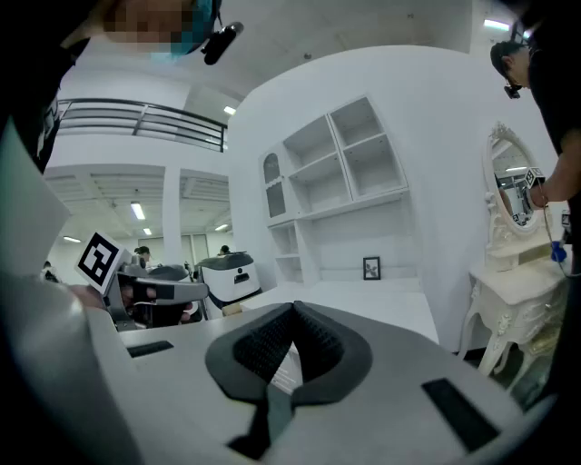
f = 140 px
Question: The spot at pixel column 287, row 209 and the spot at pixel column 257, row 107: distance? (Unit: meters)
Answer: 1.99 metres

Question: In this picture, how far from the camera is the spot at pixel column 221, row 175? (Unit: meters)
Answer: 2.16 metres

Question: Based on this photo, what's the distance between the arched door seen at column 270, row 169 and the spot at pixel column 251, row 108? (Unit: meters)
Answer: 1.76 metres

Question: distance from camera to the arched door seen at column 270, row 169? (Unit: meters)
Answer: 1.12 metres

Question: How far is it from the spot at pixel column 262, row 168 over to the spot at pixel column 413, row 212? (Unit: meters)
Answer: 1.18 metres

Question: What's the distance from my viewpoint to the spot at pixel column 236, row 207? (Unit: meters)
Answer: 2.04 metres

